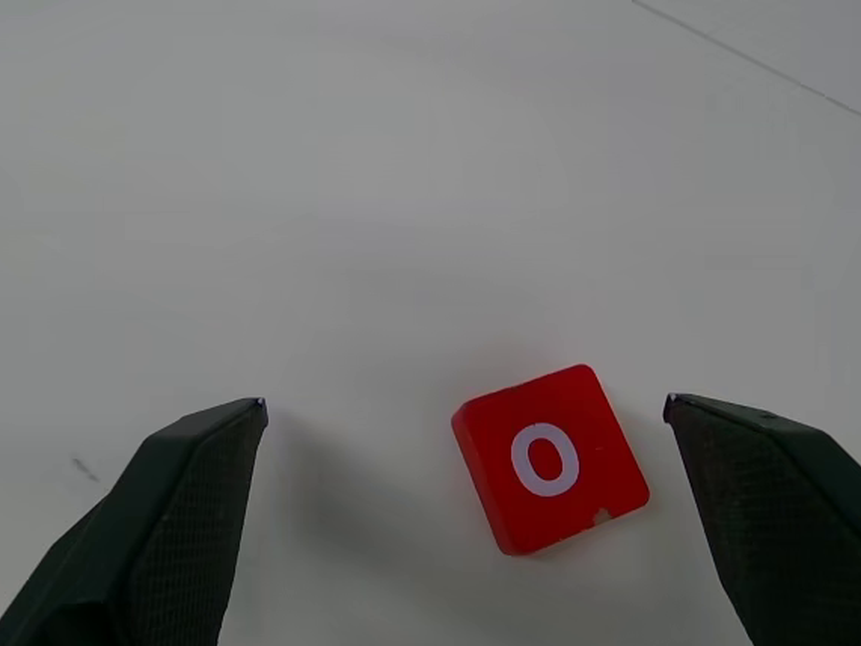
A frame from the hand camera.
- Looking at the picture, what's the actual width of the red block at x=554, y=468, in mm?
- Around 32 mm.
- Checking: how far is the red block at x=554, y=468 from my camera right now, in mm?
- Around 117 mm.
